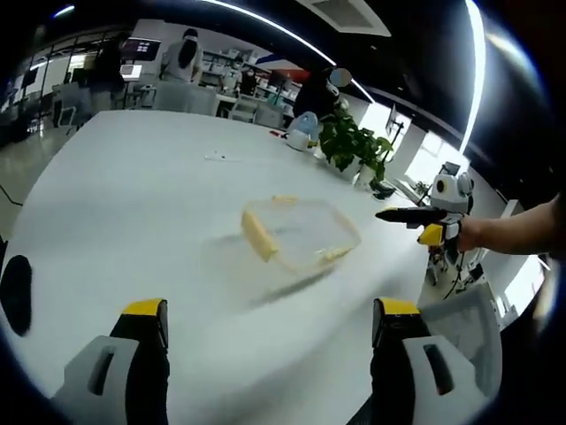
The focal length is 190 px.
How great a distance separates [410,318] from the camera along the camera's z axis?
6.6 centimetres

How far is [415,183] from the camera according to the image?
3.917 metres

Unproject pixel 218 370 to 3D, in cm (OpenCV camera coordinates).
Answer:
(-5.3, 13.7, 11.6)

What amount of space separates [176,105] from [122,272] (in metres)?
1.590

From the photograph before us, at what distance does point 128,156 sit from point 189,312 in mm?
380

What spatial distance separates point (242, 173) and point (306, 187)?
0.609 feet

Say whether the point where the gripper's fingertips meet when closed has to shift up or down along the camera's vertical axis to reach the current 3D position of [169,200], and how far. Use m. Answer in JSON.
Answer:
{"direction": "up", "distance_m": 0.074}

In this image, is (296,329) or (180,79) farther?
(180,79)

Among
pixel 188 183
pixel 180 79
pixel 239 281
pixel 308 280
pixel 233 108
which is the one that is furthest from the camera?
pixel 233 108

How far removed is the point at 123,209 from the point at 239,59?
5.039 meters

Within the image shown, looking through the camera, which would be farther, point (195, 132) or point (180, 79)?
point (180, 79)

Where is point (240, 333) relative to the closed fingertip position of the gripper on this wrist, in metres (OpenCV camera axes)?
(-0.036, 0.067, 0.032)

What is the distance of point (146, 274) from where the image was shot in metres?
0.159

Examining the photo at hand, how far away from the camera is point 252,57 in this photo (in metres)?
3.494

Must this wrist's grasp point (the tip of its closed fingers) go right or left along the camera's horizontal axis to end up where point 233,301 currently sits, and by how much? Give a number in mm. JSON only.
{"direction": "left", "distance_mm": 46}

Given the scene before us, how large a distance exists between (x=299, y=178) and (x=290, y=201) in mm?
296

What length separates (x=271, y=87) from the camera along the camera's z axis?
3.435m

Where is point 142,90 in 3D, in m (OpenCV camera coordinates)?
(-1.842, -1.677, 1.595)

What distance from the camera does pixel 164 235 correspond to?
0.211m

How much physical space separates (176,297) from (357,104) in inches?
244.11

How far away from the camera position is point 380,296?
271mm

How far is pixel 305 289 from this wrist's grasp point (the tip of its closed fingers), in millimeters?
125

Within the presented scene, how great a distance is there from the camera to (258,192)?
0.393m

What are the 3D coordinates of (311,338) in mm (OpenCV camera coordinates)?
(37, 139, 176)

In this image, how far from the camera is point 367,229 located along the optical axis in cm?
45.8

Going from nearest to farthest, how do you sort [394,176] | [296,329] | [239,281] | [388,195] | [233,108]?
[296,329] < [239,281] < [388,195] < [233,108] < [394,176]

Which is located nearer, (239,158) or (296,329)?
(296,329)
